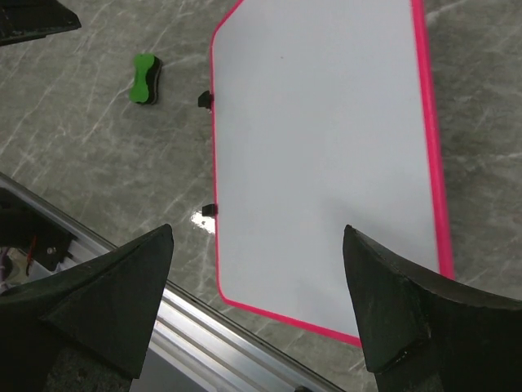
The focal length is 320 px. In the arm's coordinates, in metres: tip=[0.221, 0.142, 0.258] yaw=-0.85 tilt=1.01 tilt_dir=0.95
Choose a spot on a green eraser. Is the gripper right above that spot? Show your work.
Green eraser: at (148, 64)
Where the gripper would land: (311, 229)
Gap right in the picture ≈ -0.262 m
Gap up in the picture ≈ 0.237 m
Picture right, in the arm's axes = (cos(yaw), sin(yaw)) = (cos(-0.85), sin(-0.85)) = (0.660, -0.751)
Picture up, in the arm's axes = (-sin(yaw), cos(yaw)) = (0.751, 0.660)
Move = gap right * picture right + gap up * picture up = -0.262 * (0.660, -0.751) + 0.237 * (0.751, 0.660) = (0.005, 0.353) m
New position = tip + move = (0.221, 0.142) + (0.005, 0.353) = (0.226, 0.495) m
Length of the move = sqrt(0.005^2 + 0.353^2) = 0.353 m
Lined up (within 0.02 m)? 0.353 >= 0.02, so no
